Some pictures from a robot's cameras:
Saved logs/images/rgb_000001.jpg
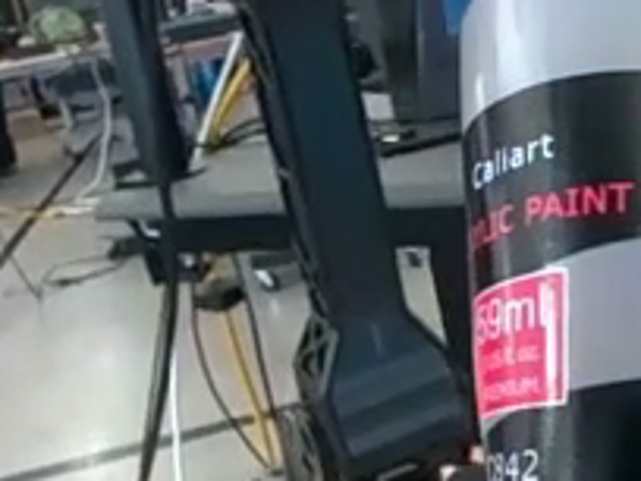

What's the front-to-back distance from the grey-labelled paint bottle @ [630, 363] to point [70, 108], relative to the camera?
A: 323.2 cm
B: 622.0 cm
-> B: 622.0 cm
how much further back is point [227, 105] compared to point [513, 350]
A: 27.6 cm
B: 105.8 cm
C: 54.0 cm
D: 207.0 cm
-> B: 105.8 cm
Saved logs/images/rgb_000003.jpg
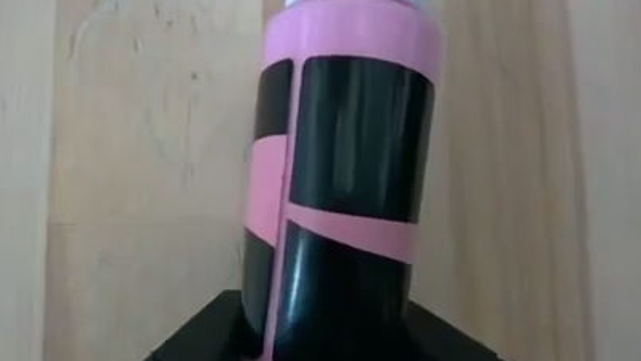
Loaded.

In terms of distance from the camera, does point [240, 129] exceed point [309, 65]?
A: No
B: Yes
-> B: Yes
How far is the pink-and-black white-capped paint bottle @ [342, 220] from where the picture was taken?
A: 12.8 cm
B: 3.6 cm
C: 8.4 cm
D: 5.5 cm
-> C: 8.4 cm
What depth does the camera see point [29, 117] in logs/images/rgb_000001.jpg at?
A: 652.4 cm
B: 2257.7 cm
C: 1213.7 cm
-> A: 652.4 cm
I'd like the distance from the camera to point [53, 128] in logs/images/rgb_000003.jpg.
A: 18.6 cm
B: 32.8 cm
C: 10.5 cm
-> C: 10.5 cm
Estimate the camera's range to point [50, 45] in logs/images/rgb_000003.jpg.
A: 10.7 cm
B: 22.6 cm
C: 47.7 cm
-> A: 10.7 cm
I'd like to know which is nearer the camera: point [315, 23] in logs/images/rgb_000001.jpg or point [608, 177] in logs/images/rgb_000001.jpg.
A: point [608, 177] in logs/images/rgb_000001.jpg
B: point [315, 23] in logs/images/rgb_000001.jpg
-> A: point [608, 177] in logs/images/rgb_000001.jpg
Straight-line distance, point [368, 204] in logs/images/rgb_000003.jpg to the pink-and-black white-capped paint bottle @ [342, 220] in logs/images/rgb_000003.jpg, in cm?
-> 0.5 cm.
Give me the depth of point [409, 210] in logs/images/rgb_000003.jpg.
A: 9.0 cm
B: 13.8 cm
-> A: 9.0 cm
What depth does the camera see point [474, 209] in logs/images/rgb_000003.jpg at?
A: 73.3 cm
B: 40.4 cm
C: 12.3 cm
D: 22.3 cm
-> C: 12.3 cm
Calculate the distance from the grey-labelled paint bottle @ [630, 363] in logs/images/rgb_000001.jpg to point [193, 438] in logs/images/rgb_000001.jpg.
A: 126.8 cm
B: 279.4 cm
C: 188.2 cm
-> B: 279.4 cm
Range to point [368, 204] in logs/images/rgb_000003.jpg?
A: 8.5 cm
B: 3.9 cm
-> A: 8.5 cm
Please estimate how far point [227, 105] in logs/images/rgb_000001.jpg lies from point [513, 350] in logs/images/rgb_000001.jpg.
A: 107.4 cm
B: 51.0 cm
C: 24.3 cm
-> A: 107.4 cm
